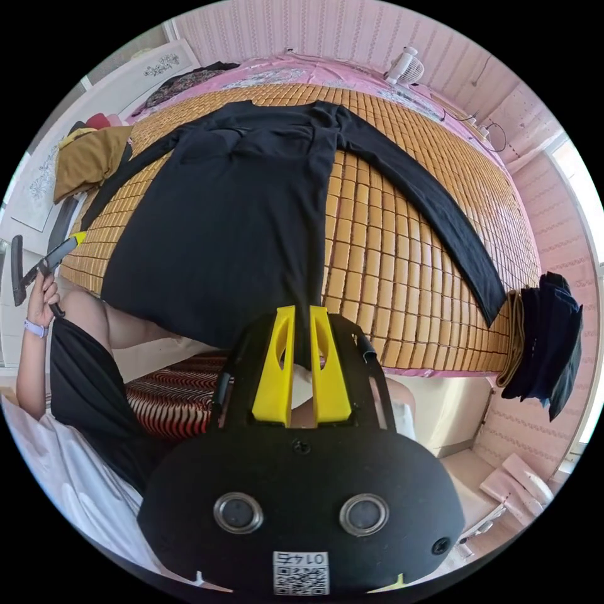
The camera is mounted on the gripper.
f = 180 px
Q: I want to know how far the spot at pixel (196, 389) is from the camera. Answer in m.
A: Its depth is about 0.290 metres.
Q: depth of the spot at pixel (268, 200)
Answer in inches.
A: Roughly 8.6 inches.
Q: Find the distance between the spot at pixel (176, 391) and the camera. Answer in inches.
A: Roughly 10.6 inches.
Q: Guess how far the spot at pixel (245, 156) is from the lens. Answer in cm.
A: Depth: 21.8 centimetres.
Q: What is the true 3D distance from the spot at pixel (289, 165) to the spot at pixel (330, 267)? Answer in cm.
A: Roughly 17.8 centimetres.
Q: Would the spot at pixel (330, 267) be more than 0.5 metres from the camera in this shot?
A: no
